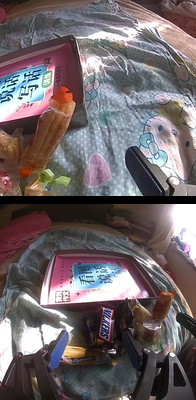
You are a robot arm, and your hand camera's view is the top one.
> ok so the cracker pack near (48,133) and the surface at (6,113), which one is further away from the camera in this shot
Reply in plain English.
Seen from the camera, of the cracker pack near (48,133) and the surface at (6,113) the further one is the surface at (6,113).
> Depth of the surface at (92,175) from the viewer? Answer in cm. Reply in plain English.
The distance from the camera to the surface at (92,175) is 15.3 cm.
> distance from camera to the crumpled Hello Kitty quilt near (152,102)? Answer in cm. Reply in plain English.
Looking through the camera, the crumpled Hello Kitty quilt near (152,102) is about 21.8 cm away.
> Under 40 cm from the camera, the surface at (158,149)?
Yes.
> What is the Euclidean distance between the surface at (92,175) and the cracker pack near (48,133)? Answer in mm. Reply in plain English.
Going straight from the surface at (92,175) to the cracker pack near (48,133) covers 66 mm.
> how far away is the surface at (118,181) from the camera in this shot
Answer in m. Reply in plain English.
The depth of the surface at (118,181) is 0.148 m.
